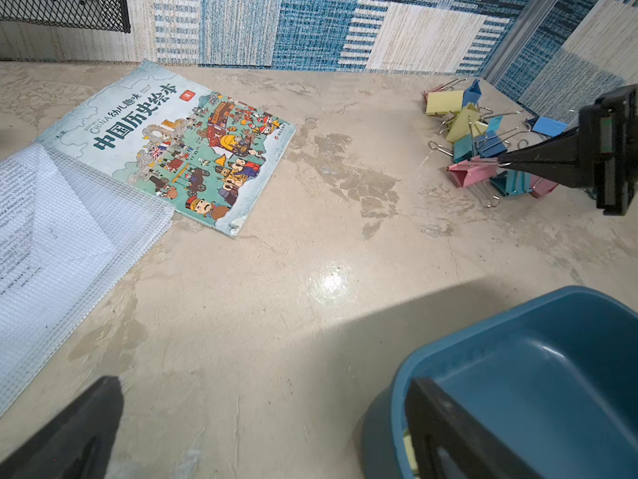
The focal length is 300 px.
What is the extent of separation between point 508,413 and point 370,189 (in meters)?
0.220

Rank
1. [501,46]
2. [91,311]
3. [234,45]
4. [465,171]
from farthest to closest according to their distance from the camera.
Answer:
[501,46]
[234,45]
[465,171]
[91,311]

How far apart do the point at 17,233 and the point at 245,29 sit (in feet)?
1.338

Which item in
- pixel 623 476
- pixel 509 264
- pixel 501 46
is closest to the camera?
pixel 623 476

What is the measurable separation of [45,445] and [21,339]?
0.170 m

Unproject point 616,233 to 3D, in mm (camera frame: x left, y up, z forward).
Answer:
(-384, 11, 470)

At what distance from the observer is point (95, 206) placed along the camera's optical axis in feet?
0.753

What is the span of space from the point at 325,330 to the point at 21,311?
0.213 metres

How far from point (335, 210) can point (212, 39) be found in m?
0.329

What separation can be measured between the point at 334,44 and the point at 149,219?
46.3cm

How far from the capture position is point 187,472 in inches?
6.58

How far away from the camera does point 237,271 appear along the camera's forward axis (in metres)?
0.247

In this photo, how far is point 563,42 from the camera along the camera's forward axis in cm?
64.5

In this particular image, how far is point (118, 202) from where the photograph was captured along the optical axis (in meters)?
0.238

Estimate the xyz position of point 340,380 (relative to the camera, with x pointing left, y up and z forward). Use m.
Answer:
(-0.013, -0.094, 0.227)

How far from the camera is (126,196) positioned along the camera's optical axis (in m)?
0.244

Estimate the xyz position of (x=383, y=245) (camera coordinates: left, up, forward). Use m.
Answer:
(-0.062, -0.005, 0.320)

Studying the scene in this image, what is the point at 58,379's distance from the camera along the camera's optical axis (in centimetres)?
16.5

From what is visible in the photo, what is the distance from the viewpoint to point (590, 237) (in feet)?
1.460

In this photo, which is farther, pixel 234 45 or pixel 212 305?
pixel 234 45

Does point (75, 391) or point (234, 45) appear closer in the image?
point (75, 391)

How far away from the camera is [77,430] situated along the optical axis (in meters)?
0.064

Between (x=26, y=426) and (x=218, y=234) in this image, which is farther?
(x=218, y=234)
